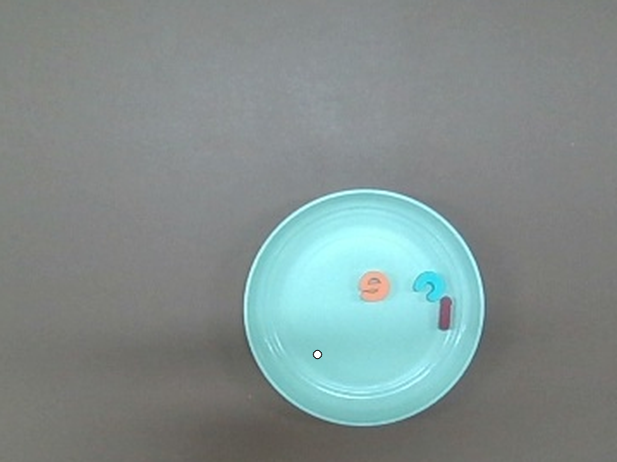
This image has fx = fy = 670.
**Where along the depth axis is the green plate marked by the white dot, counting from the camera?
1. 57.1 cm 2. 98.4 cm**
1

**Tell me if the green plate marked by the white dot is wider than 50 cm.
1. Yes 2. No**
2

